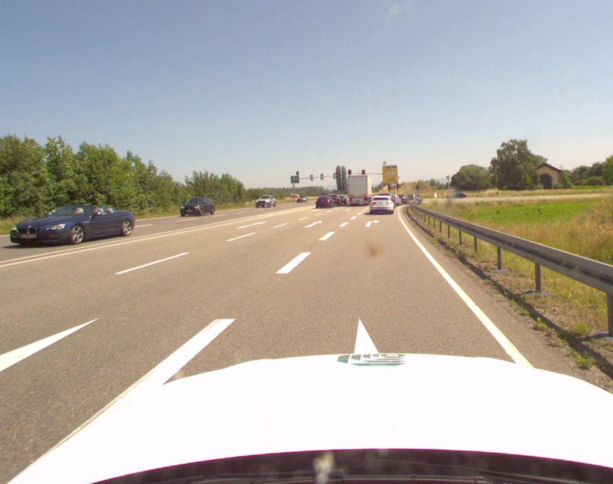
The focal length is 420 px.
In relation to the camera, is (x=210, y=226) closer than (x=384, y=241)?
No

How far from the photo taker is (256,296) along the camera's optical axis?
260 inches

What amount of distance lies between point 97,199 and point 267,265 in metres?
27.1

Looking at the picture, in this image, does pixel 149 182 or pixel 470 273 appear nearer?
pixel 470 273

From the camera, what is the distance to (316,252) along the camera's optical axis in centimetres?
1129

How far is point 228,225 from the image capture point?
76.7ft

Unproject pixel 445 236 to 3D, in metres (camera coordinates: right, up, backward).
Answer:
(4.77, 0.16, -13.71)

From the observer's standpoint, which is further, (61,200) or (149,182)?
(149,182)

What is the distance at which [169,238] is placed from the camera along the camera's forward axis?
1669 centimetres

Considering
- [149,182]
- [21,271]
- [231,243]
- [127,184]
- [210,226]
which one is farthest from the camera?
[149,182]

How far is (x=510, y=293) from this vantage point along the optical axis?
5.99 m

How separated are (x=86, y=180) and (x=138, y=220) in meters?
16.9

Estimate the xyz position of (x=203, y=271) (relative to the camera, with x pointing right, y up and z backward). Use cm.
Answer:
(-202, -56, -903)

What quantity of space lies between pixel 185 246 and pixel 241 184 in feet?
166

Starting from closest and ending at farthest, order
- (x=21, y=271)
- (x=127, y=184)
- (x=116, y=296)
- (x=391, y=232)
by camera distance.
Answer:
(x=116, y=296), (x=21, y=271), (x=391, y=232), (x=127, y=184)

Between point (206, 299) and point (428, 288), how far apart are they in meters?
3.42

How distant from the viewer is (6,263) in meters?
11.5

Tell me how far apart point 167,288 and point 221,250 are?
5123 millimetres

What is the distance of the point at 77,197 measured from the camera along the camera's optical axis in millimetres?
31055

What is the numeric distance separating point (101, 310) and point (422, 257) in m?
6.58

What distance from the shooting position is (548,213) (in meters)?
47.2

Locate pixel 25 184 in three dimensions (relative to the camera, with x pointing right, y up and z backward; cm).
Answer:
(-1585, 339, -2627)

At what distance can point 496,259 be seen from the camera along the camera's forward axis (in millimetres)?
9009
